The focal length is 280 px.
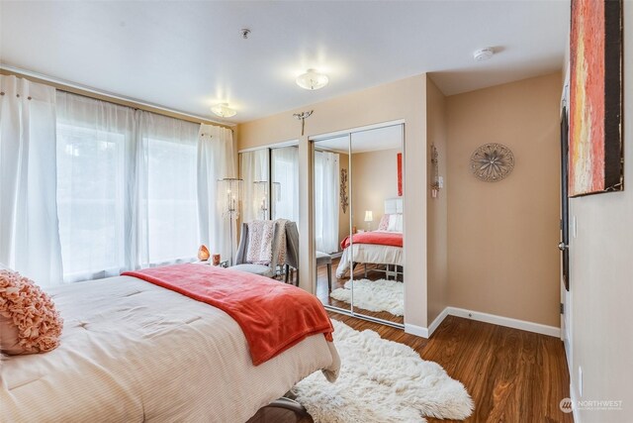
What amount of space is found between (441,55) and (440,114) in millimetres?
813

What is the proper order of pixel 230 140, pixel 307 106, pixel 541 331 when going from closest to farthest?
pixel 541 331
pixel 307 106
pixel 230 140

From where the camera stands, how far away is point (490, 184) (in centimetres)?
310

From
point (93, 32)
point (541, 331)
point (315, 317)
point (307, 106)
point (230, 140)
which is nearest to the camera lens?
point (315, 317)

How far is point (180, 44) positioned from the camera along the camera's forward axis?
2.23 meters

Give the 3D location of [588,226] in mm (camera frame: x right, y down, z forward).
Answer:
(1178, 64, 1213)

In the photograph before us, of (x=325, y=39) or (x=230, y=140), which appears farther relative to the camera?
(x=230, y=140)

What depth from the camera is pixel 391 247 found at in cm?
318

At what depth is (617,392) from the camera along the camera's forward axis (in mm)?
770

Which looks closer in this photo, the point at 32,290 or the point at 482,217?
the point at 32,290

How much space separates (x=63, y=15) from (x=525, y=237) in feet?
14.1

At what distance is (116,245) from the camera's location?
319cm

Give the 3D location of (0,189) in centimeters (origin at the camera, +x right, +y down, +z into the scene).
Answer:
(-271, -19, 241)

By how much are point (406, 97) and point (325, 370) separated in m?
2.58

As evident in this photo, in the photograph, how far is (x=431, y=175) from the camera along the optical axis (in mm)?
2877

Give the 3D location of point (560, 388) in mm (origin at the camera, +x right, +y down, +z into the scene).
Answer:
(1704, 1237, 1961)

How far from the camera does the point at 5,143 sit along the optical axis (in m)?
2.46

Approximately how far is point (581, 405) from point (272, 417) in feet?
5.51

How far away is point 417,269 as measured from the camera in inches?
111

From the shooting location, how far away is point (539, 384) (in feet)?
6.63

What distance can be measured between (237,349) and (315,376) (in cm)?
105

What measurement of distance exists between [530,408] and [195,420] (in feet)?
6.61

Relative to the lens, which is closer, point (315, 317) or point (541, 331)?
point (315, 317)
